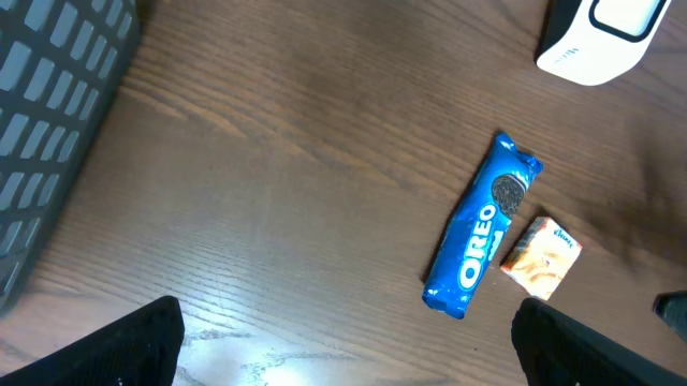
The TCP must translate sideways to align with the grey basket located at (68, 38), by 17.4 centimetres to the left.
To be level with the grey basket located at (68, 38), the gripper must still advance 16.6 centimetres.
